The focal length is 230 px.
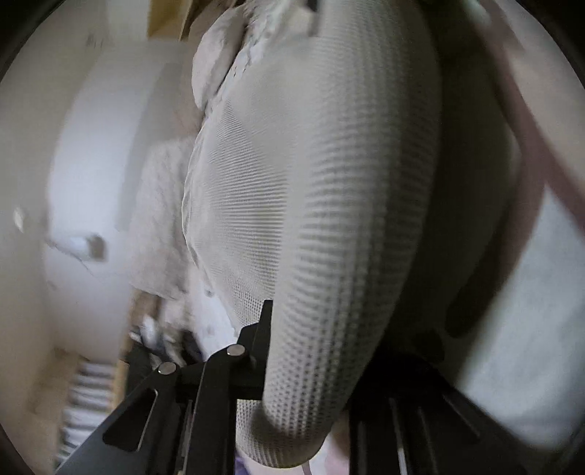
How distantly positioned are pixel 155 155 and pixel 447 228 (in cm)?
107.6

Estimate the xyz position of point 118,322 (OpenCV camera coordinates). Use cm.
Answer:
(-104.4, 44.4, 101.6)

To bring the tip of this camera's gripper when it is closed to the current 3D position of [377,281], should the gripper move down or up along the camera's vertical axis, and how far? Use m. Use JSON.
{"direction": "up", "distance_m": 0.027}

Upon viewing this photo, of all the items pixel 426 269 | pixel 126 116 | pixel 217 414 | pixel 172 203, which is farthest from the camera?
pixel 126 116

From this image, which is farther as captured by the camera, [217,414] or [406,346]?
[406,346]

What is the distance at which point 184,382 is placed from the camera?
0.210 feet

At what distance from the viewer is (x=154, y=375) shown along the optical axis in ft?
0.209

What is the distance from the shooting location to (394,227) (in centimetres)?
4.7

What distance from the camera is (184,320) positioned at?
0.601 m

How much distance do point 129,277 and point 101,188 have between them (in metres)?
0.606

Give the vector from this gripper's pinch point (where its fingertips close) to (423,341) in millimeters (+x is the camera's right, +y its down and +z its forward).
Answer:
(49, -1, -64)

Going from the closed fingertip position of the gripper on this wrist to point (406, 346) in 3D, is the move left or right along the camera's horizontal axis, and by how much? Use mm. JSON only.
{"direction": "right", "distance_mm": 46}

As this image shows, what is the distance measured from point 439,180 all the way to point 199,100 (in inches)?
39.18

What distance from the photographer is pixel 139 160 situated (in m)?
1.002

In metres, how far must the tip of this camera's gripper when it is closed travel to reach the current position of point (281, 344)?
0.072

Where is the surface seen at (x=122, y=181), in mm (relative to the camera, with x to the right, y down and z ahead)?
(-954, -388, 968)

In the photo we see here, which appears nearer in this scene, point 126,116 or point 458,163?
point 458,163

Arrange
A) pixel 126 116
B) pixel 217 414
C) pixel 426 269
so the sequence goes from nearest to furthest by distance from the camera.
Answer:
pixel 217 414 → pixel 426 269 → pixel 126 116

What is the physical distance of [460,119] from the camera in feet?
0.169

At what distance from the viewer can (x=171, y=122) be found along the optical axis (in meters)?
0.896

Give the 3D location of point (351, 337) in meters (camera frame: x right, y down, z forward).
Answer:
(0.015, 0.021, 0.050)

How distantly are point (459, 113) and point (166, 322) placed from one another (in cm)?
78.3

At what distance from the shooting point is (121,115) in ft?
2.891

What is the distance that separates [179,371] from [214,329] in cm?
30.5

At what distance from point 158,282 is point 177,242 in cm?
18.1

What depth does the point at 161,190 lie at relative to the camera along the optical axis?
77.9 cm
